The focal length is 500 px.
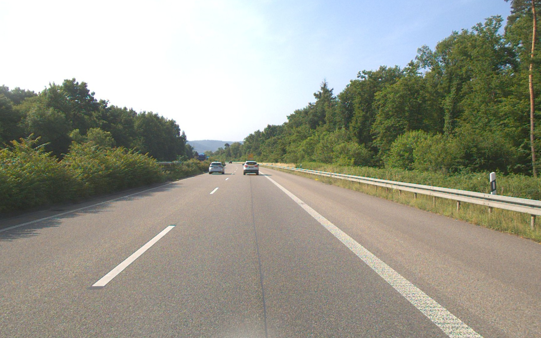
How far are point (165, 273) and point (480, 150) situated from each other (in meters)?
37.7

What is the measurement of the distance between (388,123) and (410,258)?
6147 centimetres

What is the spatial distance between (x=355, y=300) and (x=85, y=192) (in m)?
15.5

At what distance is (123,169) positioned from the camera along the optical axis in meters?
25.1

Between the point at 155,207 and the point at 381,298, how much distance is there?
40.5ft

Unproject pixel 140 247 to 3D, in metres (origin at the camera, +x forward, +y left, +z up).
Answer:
(9.00, 2.33, -1.35)

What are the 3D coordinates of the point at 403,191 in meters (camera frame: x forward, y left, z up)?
(21.42, -5.64, -0.91)

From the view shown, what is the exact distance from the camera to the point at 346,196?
22951mm

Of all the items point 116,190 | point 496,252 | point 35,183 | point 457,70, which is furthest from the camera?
point 457,70

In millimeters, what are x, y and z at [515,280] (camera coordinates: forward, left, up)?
(6697, -3235, -1408)

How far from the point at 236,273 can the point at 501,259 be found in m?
4.39

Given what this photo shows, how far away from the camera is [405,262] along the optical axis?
312 inches

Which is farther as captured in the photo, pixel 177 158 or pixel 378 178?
pixel 177 158

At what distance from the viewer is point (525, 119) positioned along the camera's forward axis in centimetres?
4973

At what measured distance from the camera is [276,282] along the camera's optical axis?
656 centimetres

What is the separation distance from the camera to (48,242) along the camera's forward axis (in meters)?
9.35

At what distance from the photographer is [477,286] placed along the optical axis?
6.38 m

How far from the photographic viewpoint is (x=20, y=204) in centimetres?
1372

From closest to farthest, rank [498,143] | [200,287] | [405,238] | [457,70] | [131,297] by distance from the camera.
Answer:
[131,297] → [200,287] → [405,238] → [498,143] → [457,70]

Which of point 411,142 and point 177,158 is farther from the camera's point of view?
point 177,158

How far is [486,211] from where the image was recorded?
13.1m

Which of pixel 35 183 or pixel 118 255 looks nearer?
pixel 118 255

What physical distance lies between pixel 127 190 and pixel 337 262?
19751 millimetres
